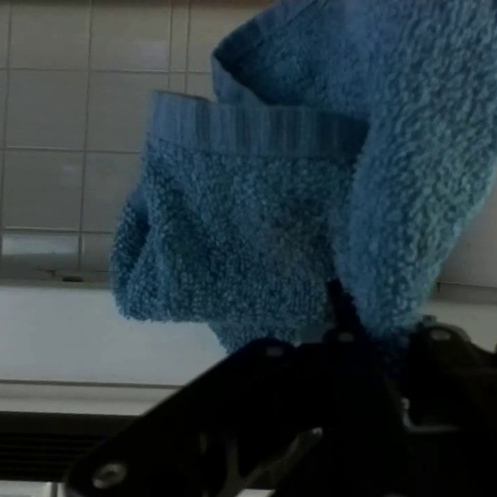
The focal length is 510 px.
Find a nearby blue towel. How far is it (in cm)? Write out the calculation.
Pixel: (279, 208)
Edges: (140, 176), (493, 176)
Apparent size = 493 - 140 = 353 px
Actual size: about 10.3 cm
Distance from the camera = focal length * actual size / apparent size = 510 * 10.3 / 353 = 14.9 cm
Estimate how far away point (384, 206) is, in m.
0.122
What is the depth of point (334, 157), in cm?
14.7
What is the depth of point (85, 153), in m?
0.696
